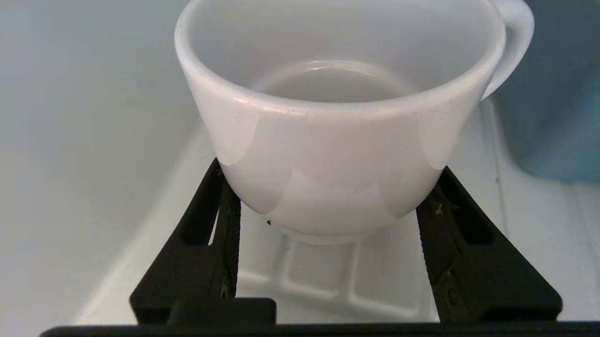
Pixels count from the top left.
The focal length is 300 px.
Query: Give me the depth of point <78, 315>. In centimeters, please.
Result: Approx. 16.8 cm.
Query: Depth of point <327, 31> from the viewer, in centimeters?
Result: Approx. 11.6 cm.
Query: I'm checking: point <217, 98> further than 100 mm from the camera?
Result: No.
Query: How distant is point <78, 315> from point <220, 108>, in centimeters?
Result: Approx. 17.7 cm.
